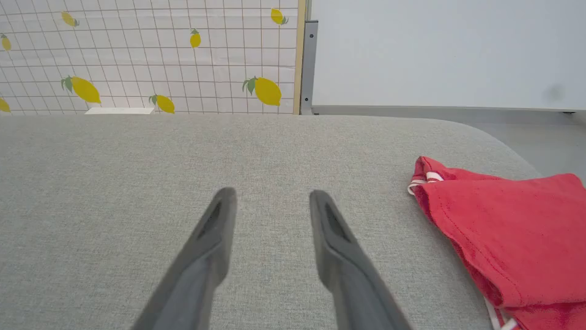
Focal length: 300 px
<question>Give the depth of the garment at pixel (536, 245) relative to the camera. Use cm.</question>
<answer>approx. 24.5cm</answer>
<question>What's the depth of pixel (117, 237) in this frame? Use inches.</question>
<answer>approx. 9.5in</answer>
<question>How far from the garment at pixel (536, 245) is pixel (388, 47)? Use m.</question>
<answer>approx. 0.946m</answer>
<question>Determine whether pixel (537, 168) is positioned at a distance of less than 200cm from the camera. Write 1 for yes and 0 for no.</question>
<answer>1</answer>
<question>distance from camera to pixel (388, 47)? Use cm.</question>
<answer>approx. 106.1cm</answer>
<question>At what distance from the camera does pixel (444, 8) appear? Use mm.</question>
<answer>approx. 996mm</answer>
